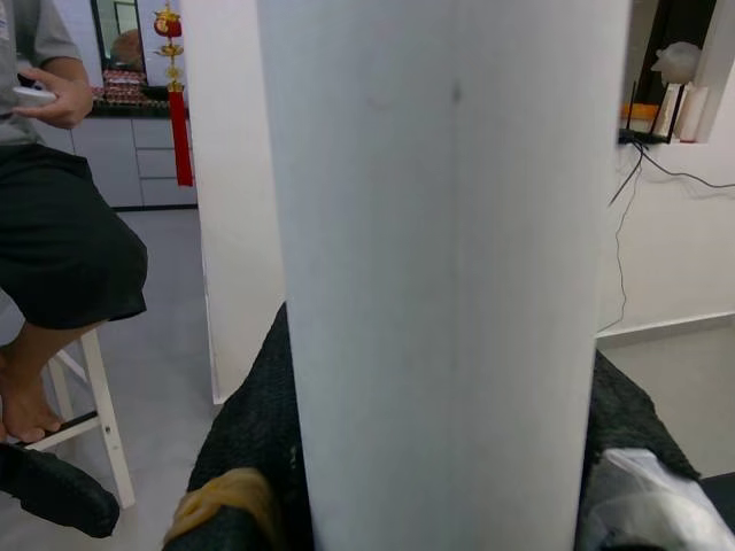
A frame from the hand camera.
closer one? the spot at (657, 522) / the spot at (41, 28) the spot at (657, 522)
Is the gap between the camera and the stool at pixel (107, 431) smaller than 3000 mm? Write 1 for yes and 0 for no. 1
camera to the spot at (295, 331) distance pls
Answer in millimetres. 63 mm
What distance is the spot at (505, 423) from the camera at in millimetres? 58 mm
So how far away from us is the spot at (535, 328) in this picture in millimetres? 56 mm
Let me know the depth of the spot at (25, 23). Answer in millimetres. 879 mm
